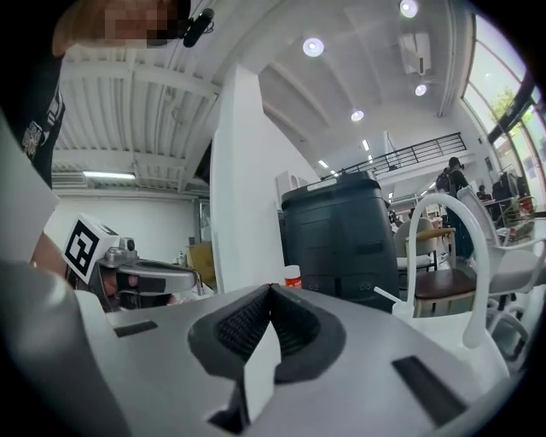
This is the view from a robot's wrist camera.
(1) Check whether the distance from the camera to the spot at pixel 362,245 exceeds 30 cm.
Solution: Yes.
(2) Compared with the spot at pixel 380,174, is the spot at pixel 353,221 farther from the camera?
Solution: No.
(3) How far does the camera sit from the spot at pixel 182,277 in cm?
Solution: 12.9 cm.
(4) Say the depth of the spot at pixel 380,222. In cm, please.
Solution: 44.6 cm.
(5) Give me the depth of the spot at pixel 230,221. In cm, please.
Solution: 50.5 cm.
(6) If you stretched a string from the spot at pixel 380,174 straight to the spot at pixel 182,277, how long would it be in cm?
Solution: 656.5 cm.
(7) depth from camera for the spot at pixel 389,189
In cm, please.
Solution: 440.5 cm.
